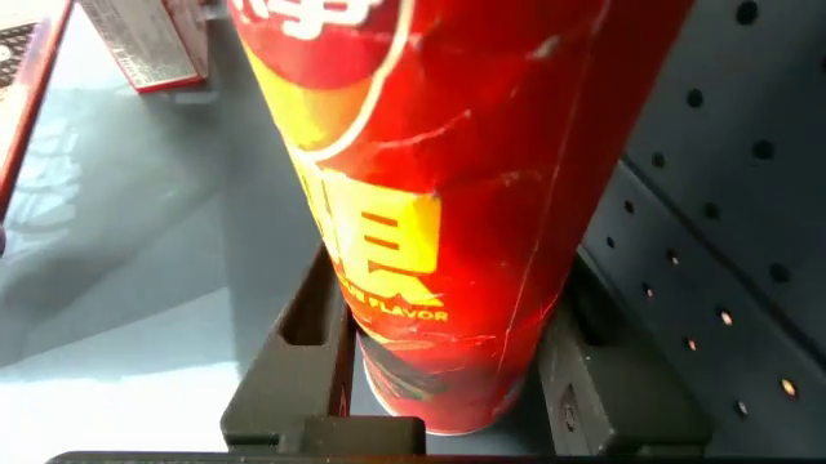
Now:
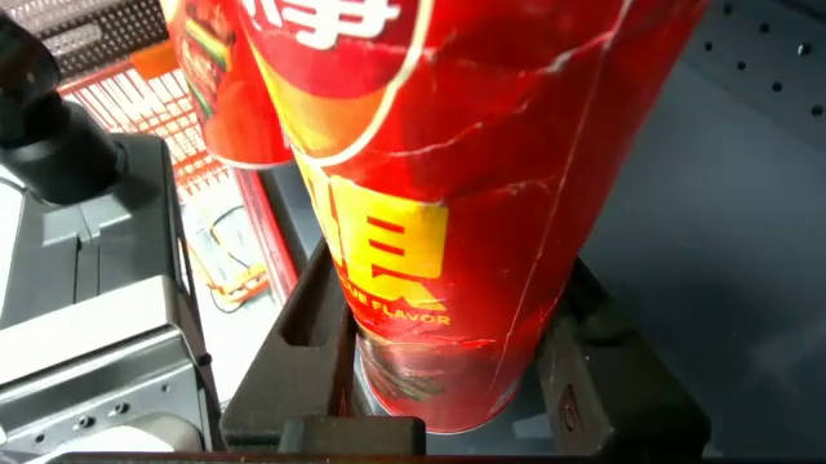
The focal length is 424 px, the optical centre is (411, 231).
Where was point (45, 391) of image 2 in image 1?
out of view
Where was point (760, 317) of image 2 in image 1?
out of view
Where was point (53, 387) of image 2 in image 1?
out of view
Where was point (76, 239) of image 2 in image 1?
out of view
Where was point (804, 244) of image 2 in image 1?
out of view
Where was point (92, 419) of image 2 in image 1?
out of view
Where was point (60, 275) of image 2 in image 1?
out of view
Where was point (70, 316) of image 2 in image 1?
out of view
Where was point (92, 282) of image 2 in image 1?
out of view
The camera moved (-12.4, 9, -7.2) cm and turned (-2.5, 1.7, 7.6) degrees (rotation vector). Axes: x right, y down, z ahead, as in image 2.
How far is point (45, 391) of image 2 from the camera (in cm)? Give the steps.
Match in image 1: out of view, so can't triangulate
Depth ~ 32.7 cm
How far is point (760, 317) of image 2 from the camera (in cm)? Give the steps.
Match in image 1: out of view, so can't triangulate
Depth ~ 20.1 cm
